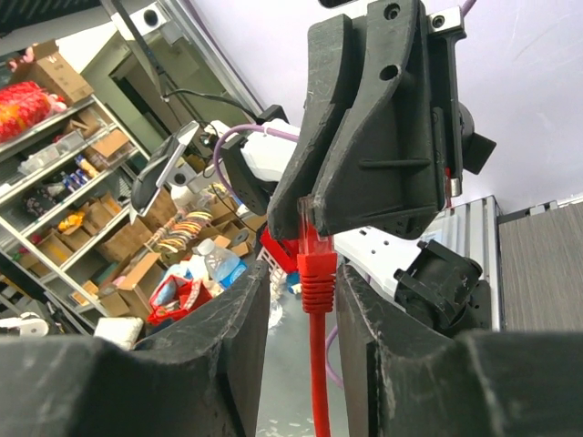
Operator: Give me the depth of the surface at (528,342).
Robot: 3.3 centimetres.
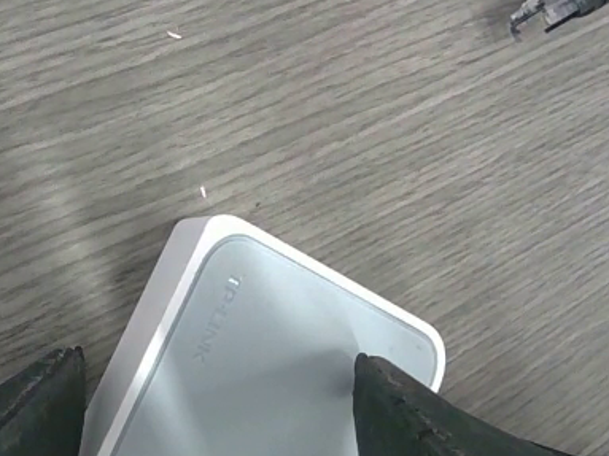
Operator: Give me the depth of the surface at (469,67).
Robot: 19.7 centimetres.
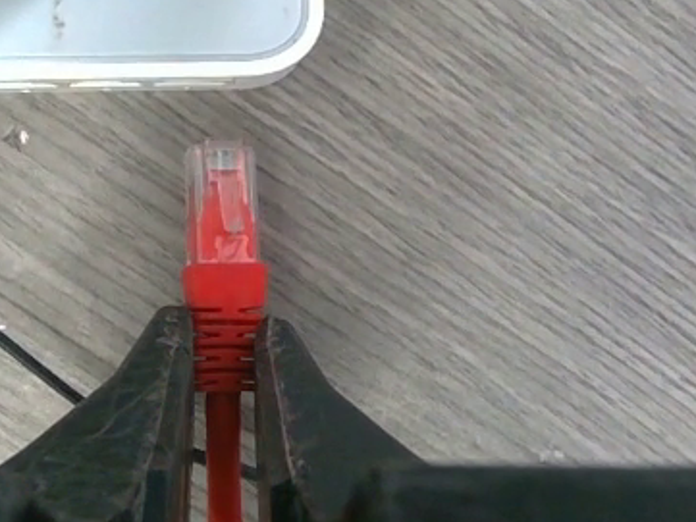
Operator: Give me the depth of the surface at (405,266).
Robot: 16.0 centimetres.
